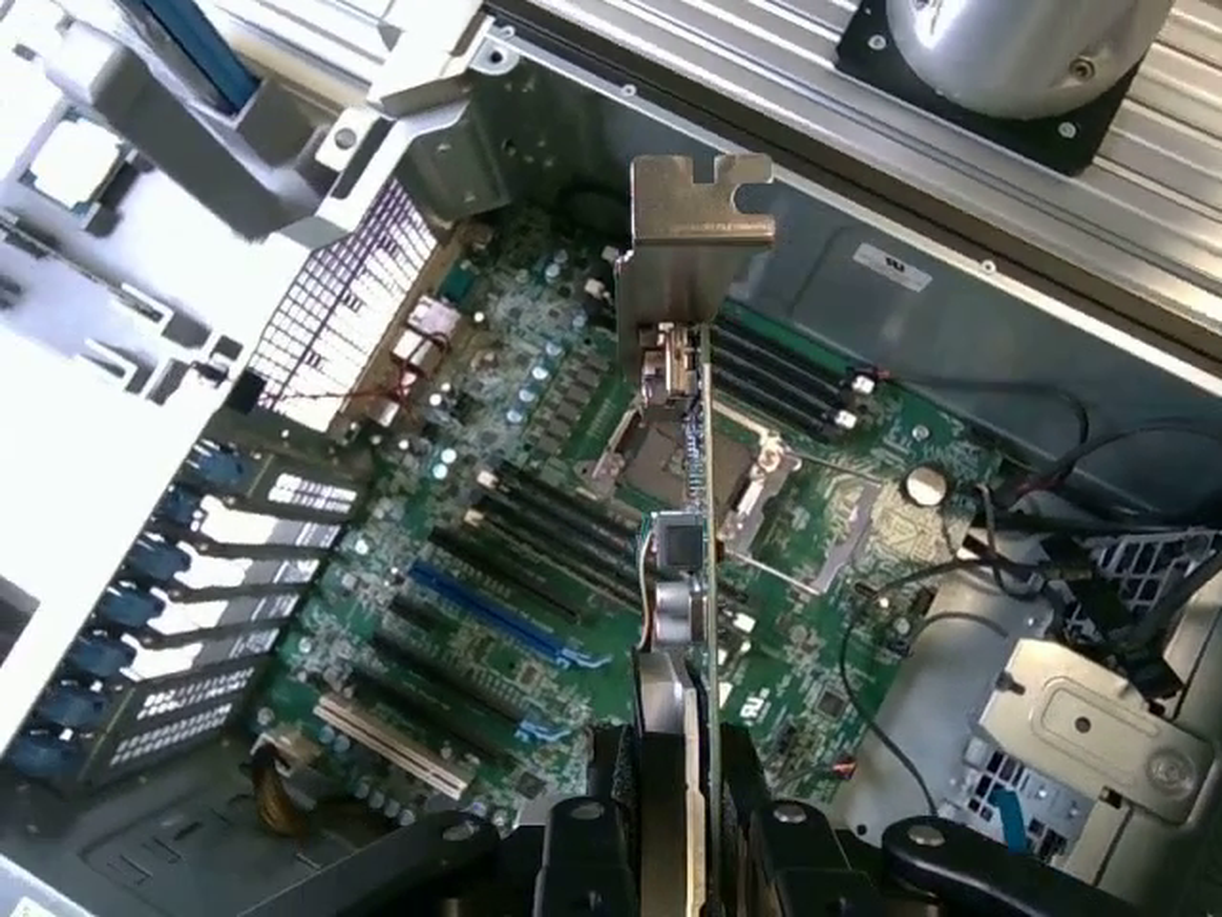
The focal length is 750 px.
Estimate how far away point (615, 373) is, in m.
0.40
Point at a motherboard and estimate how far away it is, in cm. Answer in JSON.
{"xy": [455, 650], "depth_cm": 39.0}
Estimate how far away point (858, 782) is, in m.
0.38
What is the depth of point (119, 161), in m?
0.43
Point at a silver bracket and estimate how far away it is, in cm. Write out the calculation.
Pixel: (1062, 715)
Endpoints: (1074, 788), (1128, 680)
Apparent size = sqrt((1128 - 1074)^2 + (788 - 680)^2) = 121 px
Real size ≈ 4.7 cm
Depth = focal length * real size / apparent size = 750 * 4.7 / 121 = 29.1 cm
